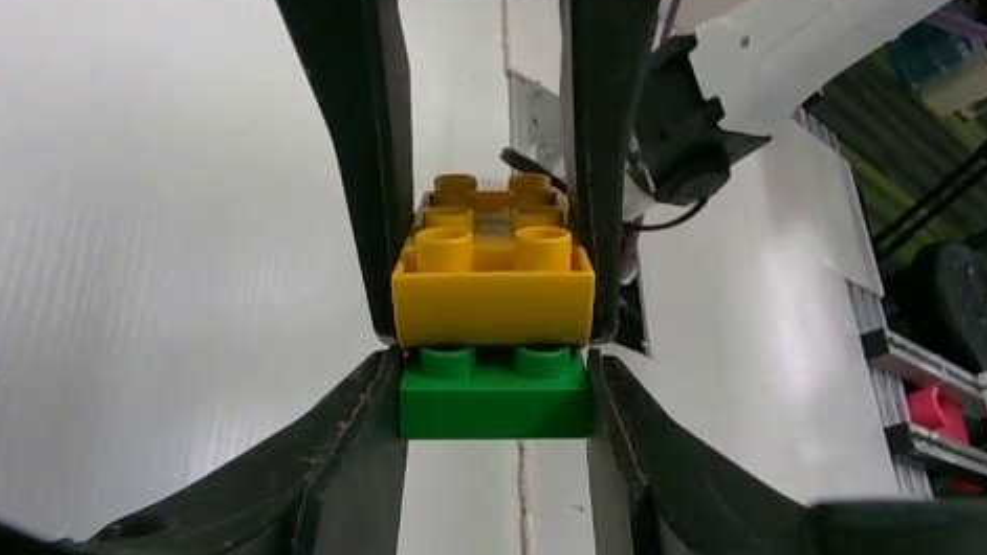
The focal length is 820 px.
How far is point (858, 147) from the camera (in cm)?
366.7
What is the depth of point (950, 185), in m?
3.113
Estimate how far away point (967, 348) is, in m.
1.328
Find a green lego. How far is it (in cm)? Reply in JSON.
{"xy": [457, 390], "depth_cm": 13.4}
